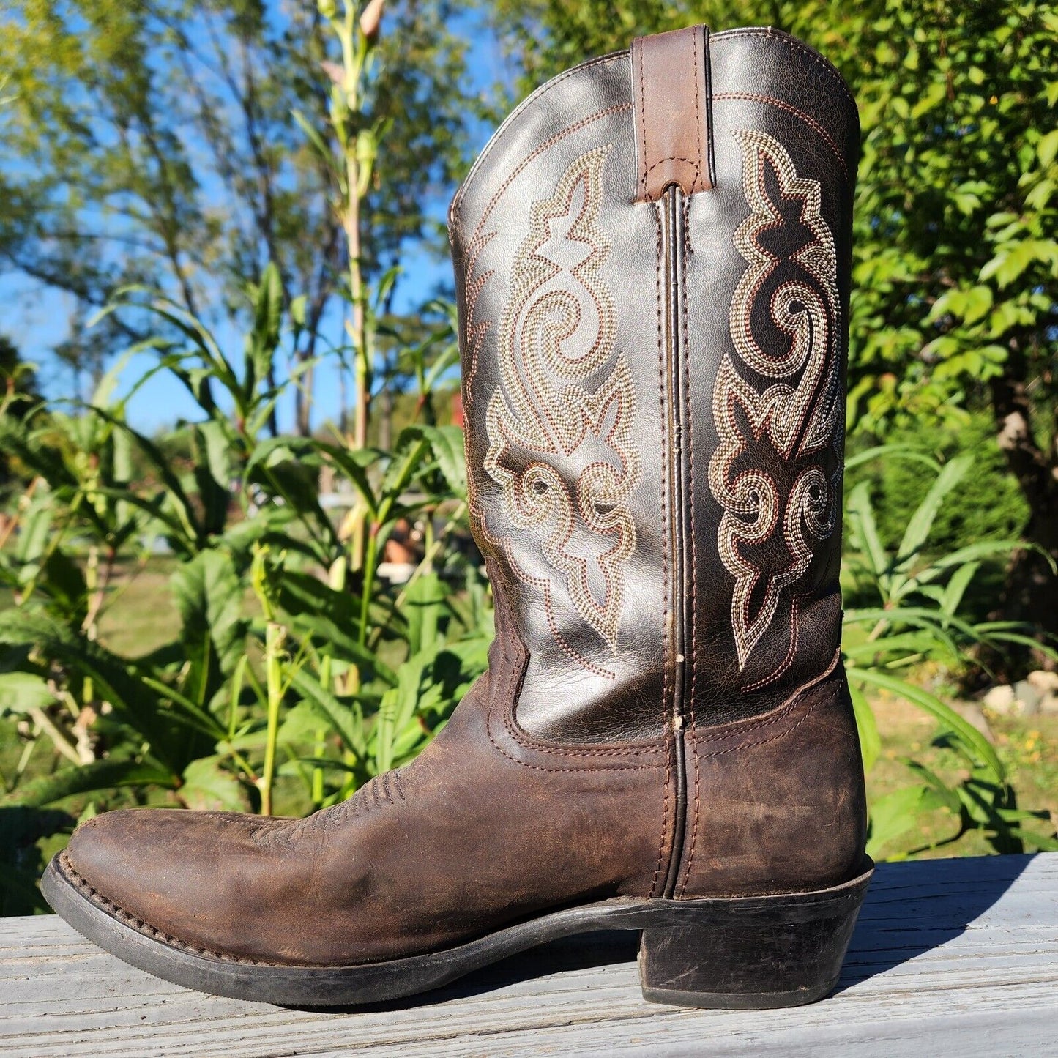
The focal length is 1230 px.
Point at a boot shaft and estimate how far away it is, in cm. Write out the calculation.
Pixel: (661, 381)
Opposite edges: (640, 741), (677, 32)
Span in pixels = √((677 − 640)² + (741 − 32)²) = 710 px
Actual span ≈ 26.5 cm
Depth = focal length × actual span ÷ span in pixels = 1230 × 26.5 ÷ 710 = 45.9 cm
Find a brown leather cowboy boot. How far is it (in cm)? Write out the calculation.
Pixel: (600, 582)
Opposite edges: (422, 989), (793, 42)
Span in pixels = √((793 − 422)² + (989 − 42)²) = 1017 px
Actual span ≈ 37.9 cm
Depth = focal length × actual span ÷ span in pixels = 1230 × 37.9 ÷ 1017 = 45.8 cm
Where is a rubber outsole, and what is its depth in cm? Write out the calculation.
Pixel: (523, 936)
Opposite edges: (86, 936), (848, 941)
Span in pixels = √((848 − 86)² + (941 − 936)²) = 762 px
Actual span ≈ 28.2 cm
Depth = focal length × actual span ÷ span in pixels = 1230 × 28.2 ÷ 762 = 45.5 cm
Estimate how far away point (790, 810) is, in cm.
45.6
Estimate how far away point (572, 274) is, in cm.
45.9
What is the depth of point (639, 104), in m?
0.453
